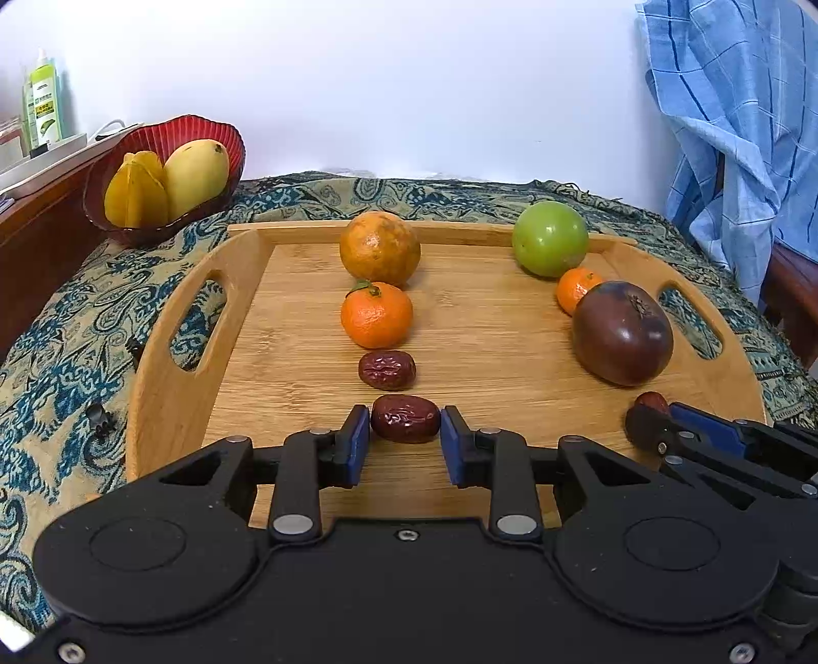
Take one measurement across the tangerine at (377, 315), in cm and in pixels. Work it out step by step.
Actual size ≈ 3.9 cm
Edges: (340, 312), (412, 318)
Size in pixels = sqrt((412 - 340)^2 + (318 - 312)^2) = 72 px
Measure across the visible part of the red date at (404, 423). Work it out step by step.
Actual size ≈ 2.1 cm
Edges: (404, 442), (406, 395)
Size in pixels = sqrt((406 - 404)^2 + (442 - 395)^2) = 47 px
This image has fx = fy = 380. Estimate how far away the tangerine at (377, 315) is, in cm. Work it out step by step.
Distance from the camera = focal length * actual size / size in pixels = 380 * 3.9 / 72 = 20.6 cm
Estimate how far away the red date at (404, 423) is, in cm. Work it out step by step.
Distance from the camera = focal length * actual size / size in pixels = 380 * 2.1 / 47 = 17.0 cm
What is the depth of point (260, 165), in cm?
57.2
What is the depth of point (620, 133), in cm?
56.1
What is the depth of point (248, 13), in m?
0.409
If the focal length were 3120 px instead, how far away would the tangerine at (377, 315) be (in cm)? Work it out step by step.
Distance from the camera = focal length * actual size / size in pixels = 3120 * 3.9 / 72 = 169.0 cm
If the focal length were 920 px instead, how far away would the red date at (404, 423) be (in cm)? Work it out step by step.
Distance from the camera = focal length * actual size / size in pixels = 920 * 2.1 / 47 = 41.1 cm
